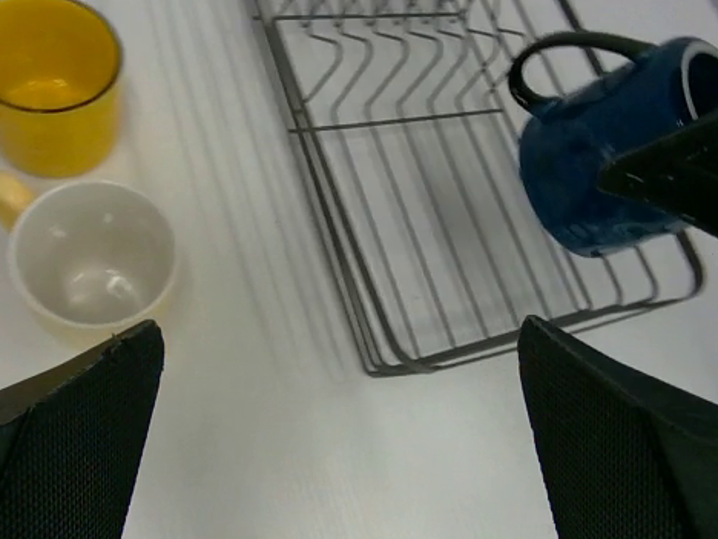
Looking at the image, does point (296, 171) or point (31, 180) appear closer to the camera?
point (31, 180)

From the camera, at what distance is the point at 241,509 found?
0.37 metres

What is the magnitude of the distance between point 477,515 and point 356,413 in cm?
11.0

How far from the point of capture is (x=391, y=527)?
399mm

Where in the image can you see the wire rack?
(349,269)

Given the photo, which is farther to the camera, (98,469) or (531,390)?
(531,390)

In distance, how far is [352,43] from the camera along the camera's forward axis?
52.7cm

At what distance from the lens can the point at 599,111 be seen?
27.2cm

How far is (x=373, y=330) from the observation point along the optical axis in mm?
437

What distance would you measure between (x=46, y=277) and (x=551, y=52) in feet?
1.74

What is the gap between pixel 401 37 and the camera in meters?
0.55

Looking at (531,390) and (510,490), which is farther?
(510,490)

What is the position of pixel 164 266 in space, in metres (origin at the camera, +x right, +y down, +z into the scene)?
(-0.107, -0.002, 0.327)

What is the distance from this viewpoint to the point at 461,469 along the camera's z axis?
0.43 metres

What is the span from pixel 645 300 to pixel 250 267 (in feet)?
1.14

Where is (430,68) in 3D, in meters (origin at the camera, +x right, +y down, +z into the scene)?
(0.065, -0.183, 0.546)

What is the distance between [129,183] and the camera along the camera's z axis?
1.372 feet

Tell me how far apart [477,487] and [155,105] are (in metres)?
0.36
